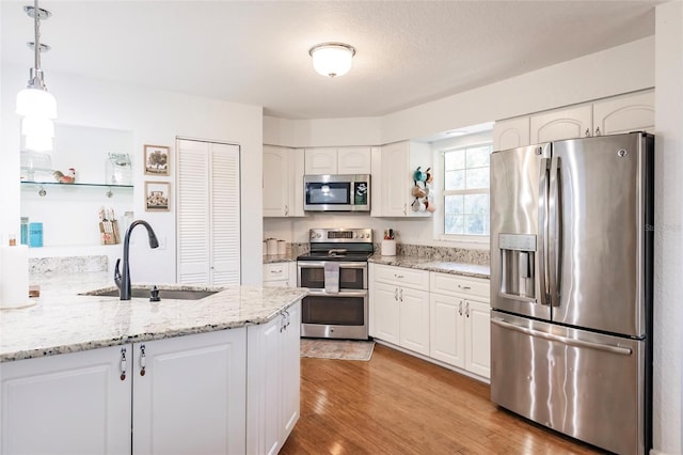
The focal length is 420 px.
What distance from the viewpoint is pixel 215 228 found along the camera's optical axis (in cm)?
396

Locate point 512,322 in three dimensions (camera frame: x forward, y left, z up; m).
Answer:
(2.76, -1.13, -0.62)

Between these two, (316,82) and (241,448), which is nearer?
(241,448)

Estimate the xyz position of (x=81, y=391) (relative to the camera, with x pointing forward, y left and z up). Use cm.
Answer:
(154, 95, -60)

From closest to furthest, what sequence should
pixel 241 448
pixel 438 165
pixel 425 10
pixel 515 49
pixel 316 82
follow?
pixel 241 448
pixel 425 10
pixel 515 49
pixel 316 82
pixel 438 165

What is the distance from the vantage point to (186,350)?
1755mm

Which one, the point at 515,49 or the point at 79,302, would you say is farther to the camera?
the point at 515,49

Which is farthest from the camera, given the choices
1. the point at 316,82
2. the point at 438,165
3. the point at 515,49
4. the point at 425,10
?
the point at 438,165

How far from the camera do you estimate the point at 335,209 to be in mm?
4695

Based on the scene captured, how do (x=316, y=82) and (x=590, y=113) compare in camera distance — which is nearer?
(x=590, y=113)

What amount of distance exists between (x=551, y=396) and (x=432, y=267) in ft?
4.65

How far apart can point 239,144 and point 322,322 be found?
6.58 feet

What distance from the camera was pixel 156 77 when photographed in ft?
10.9

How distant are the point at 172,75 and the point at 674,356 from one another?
3.74 m

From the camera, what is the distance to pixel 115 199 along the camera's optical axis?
3.60 meters

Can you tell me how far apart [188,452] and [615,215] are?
2.41 metres

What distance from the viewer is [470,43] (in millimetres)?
2684

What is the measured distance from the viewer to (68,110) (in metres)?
3.27

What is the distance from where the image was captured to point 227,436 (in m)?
1.86

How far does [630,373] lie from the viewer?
7.31ft

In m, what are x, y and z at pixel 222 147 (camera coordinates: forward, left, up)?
(4.02, 1.14, 0.76)

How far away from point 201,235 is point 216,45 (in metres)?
1.78

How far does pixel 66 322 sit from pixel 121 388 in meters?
0.41
